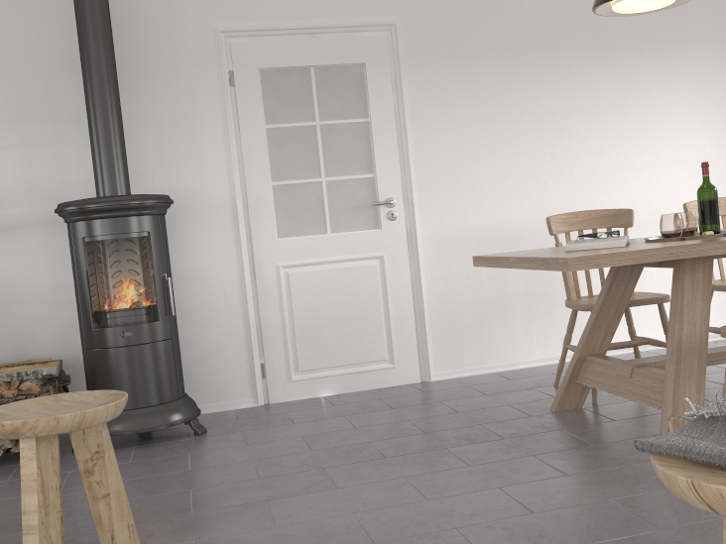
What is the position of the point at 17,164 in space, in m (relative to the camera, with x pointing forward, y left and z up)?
(4.63, 1.78, 0.55)

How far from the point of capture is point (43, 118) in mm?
4646

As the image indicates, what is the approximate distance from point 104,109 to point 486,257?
197 centimetres

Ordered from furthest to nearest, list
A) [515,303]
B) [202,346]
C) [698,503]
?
[515,303] > [202,346] > [698,503]

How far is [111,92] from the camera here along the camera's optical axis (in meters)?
4.29

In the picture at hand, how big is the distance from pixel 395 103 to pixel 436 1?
64cm

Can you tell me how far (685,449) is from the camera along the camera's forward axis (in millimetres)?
1437

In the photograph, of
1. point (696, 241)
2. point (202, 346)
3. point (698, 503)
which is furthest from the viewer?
point (202, 346)

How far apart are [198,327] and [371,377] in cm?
101

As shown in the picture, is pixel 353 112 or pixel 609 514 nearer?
pixel 609 514

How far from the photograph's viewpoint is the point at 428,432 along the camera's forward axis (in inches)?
151

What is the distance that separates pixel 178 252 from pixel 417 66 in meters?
1.71

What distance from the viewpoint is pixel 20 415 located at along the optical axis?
2644mm

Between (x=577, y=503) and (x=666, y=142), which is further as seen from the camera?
(x=666, y=142)

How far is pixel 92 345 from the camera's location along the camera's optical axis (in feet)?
13.8

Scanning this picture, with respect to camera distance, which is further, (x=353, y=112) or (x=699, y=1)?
(x=699, y=1)

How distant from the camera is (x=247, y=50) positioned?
4.85 m

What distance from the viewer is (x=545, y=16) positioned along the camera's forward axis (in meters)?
5.19

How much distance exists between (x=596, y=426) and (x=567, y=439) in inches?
8.8

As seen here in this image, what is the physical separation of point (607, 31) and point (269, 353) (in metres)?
2.79

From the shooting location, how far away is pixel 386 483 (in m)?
3.14

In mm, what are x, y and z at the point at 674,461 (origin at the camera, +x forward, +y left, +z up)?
(1439, -519, -315)

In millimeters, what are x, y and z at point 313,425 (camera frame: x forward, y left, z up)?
(4239, 235, -740)
